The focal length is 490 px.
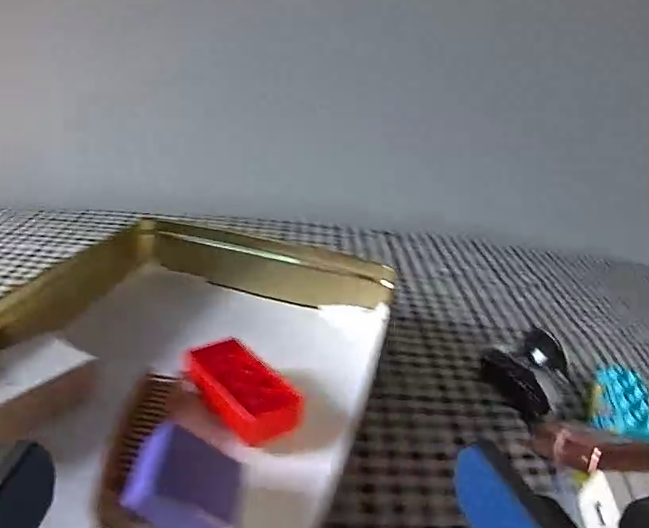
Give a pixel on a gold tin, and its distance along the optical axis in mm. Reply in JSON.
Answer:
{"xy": [268, 259], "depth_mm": 341}

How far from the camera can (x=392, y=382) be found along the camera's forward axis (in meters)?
0.291

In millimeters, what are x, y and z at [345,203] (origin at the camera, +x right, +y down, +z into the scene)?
(25, -69, 547)

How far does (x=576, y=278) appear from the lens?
0.516 meters

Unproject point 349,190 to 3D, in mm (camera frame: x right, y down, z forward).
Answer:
(28, -82, 541)

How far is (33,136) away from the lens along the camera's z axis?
47.6cm

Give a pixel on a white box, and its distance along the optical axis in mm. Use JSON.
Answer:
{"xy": [17, 391], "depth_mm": 182}

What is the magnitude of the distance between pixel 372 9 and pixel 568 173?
309 millimetres

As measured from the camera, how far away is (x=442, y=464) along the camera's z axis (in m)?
0.230

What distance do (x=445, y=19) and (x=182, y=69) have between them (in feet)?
0.946

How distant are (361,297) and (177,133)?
0.973ft

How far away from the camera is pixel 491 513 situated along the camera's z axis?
0.297 ft

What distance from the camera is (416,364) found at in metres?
0.311

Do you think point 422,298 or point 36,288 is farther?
point 422,298

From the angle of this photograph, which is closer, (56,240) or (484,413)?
(484,413)

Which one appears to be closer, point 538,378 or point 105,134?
point 538,378

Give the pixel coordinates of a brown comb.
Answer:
(136, 437)

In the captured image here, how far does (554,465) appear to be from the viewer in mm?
236

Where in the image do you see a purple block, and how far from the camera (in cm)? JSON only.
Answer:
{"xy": [183, 487], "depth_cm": 15.1}

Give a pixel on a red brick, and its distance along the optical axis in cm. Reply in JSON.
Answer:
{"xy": [242, 391], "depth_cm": 22.4}

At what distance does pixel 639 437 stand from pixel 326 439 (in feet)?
0.575

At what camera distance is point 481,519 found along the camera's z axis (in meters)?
0.094
